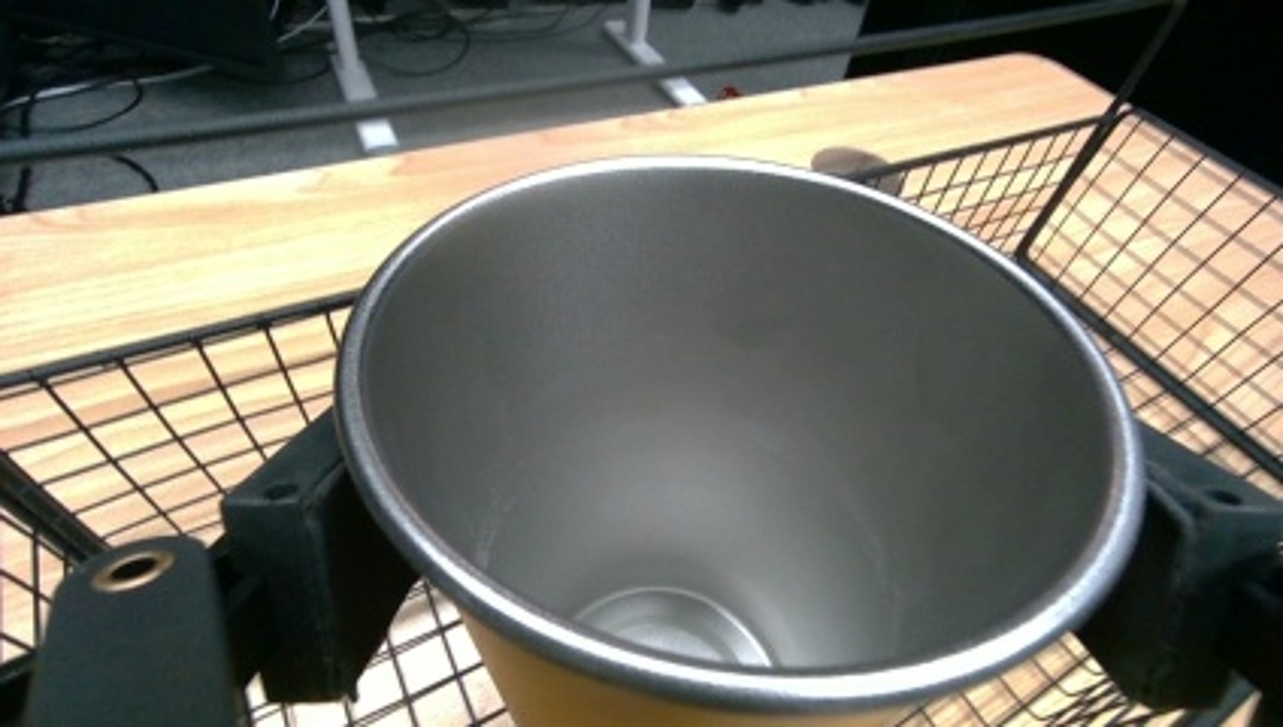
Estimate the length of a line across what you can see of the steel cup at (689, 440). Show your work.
True size ~ 7.1 cm
Opposite edges: (343, 445), (1136, 435)
Size in the image = sqrt((1136 - 343)**2 + (445 - 435)**2) = 793 px
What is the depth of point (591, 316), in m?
0.108
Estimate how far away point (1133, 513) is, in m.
0.055
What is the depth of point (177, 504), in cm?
18.7
